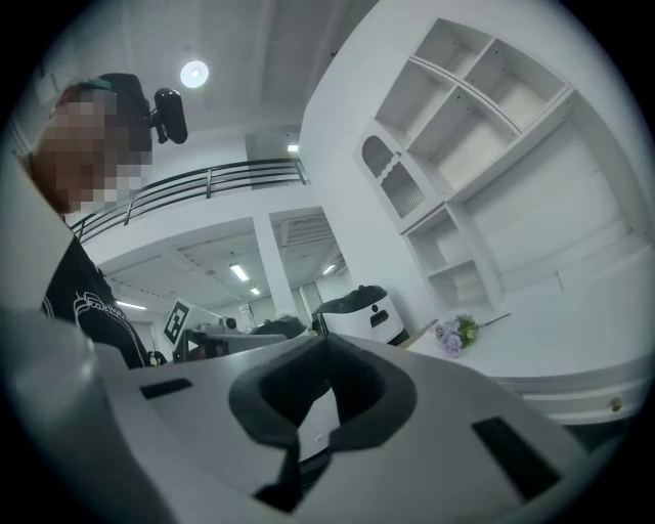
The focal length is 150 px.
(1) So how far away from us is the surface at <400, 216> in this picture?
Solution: About 0.76 m.
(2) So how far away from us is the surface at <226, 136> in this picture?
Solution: About 2.46 m.
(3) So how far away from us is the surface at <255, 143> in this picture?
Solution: About 2.90 m.
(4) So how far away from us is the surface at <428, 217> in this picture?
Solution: About 0.63 m.
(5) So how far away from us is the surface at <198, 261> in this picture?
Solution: About 2.49 m.
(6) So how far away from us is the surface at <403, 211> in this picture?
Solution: About 0.73 m.
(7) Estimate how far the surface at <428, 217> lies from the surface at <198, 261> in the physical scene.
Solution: About 3.51 m.
